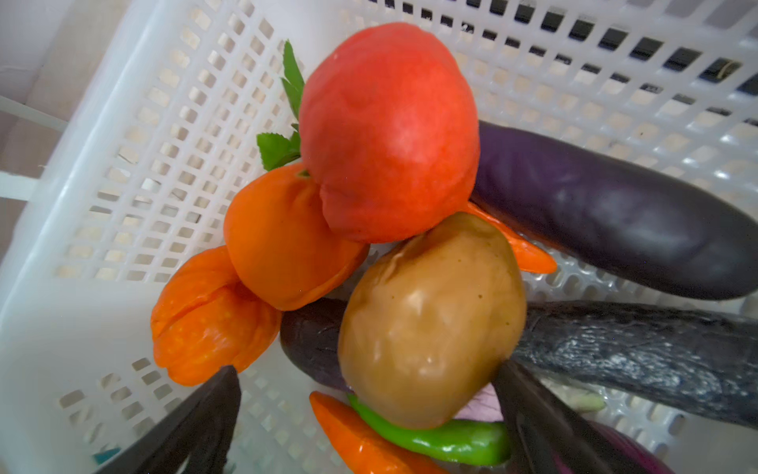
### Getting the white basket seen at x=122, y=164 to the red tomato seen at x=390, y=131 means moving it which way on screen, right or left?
right

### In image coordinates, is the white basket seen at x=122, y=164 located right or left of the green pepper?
left

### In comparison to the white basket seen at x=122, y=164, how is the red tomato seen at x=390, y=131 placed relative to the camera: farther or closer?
closer

